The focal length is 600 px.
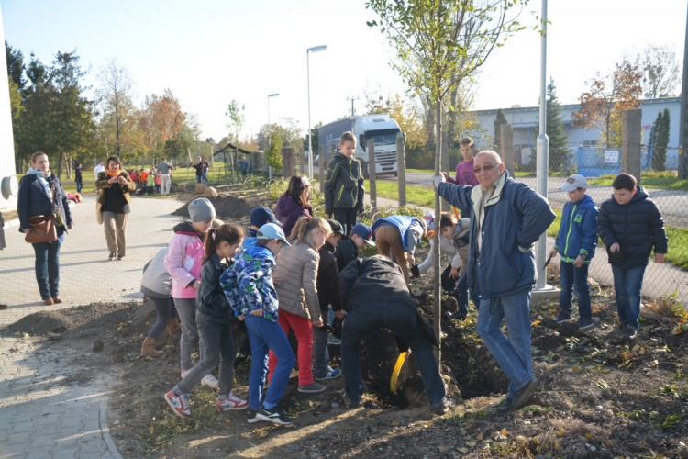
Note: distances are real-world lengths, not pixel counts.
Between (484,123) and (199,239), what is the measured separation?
5165 cm

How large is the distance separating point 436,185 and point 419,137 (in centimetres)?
3925

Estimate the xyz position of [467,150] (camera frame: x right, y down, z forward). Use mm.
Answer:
(1882, -1211, 9203)

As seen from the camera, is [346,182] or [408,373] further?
[346,182]

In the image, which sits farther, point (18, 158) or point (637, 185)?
point (18, 158)

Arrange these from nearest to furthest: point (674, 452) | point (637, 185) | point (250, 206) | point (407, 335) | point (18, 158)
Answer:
1. point (674, 452)
2. point (407, 335)
3. point (637, 185)
4. point (250, 206)
5. point (18, 158)

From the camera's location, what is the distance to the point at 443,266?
9.66m

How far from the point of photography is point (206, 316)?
496 cm

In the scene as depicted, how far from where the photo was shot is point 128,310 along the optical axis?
8.25 m

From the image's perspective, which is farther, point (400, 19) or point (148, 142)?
point (148, 142)

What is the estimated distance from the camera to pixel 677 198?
1245cm

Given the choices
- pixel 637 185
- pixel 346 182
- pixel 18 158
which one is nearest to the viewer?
pixel 637 185

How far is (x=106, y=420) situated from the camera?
505 centimetres

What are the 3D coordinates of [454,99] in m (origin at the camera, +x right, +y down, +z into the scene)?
(4.10, -4.81, 22.36)

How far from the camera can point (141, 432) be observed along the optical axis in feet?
15.8

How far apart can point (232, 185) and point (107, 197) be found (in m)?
21.8

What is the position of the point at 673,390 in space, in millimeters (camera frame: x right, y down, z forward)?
(2622, 1280, 4797)

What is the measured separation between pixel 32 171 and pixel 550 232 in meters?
9.60

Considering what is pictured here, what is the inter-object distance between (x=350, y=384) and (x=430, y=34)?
3.06 m

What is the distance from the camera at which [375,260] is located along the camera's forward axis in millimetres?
5301

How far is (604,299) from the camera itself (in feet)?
25.4

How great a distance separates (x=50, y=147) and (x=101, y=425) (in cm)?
3715

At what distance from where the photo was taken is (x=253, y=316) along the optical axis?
4848 millimetres
